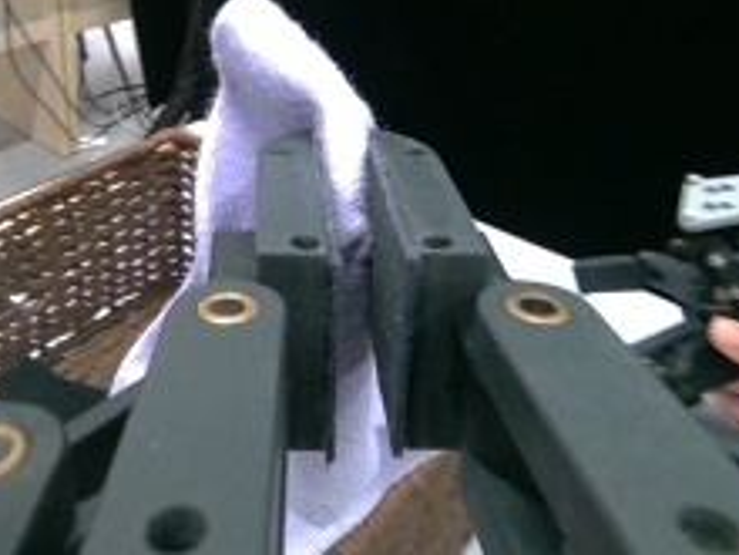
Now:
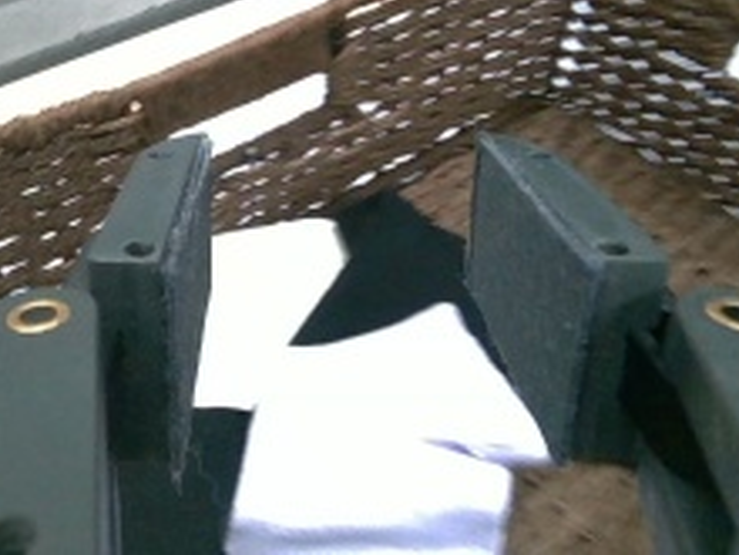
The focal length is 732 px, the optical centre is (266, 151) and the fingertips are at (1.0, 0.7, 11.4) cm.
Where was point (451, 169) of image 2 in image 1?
[102, 340]
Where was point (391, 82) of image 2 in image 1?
[35, 277]
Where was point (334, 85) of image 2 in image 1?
out of view
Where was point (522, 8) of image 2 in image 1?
[138, 213]
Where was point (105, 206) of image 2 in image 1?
out of view
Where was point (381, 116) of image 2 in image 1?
[30, 304]
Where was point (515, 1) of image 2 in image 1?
[131, 209]
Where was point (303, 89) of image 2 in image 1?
out of view
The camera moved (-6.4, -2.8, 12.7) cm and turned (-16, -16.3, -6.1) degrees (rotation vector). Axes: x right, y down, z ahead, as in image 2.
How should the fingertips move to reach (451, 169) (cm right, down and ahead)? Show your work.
Match in image 1: (102, 340)
Lens distortion: small
Corrected for the turn = (102, 340) rotated by (16, 16.3, 6.1) degrees = (308, 122)
Disparity in x = 308 - 451 = -143 px
Pixels from centre = 308 - 266 = 42 px
Depth = (focal length · move right - pixels from centre · move ahead) / disparity = (732 · (-6.4) - 42 · 12.7) / (-143) = (-4684.8 - 533.4) / (-143) = -5218.2 / (-143) = 36.5 cm
Right of the camera = (x - centre x) · depth / focal length = (451 - 266) · 36.5 / 732 = 9.2 cm
Down from the camera = (y - centre y) · depth / focal length = (169 - 151) · 36.5 / 732 = 0.9 cm
From the fingertips = (right, down, depth) - fingertips = (9.2, 0.9, 36.5) - (1.0, 0.7, 11.4) = (8.2, 0.2, 25.1) cm
Between the fingers? no
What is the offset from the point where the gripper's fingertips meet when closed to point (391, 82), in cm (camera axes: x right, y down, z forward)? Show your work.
Match in image 1: (35, 277)
Lens distortion: small
Corrected for the turn = (35, 277) rotated by (16, 16.3, 6.1) degrees = (251, 56)
Disparity in x = 251 - 391 = -140 px
Pixels from centre = 251 - 266 = -15 px
Depth = (focal length · move right - pixels from centre · move ahead) / disparity = (732 · (-6.4) - (-15) · 12.7) / (-140) = (-4684.8 - (-190.5)) / (-140) = -4494.3 / (-140) = 32.1 cm
Right of the camera = (x - centre x) · depth / focal length = (391 - 266) · 32.1 / 732 = 5.5 cm
Down from the camera = (y - centre y) · depth / focal length = (82 - 151) · 32.1 / 732 = -3.0 cm
From the fingertips = (right, down, depth) - fingertips = (5.5, -3.0, 32.1) - (1.0, 0.7, 11.4) = (4.5, -3.7, 20.7) cm
Between the fingers? no
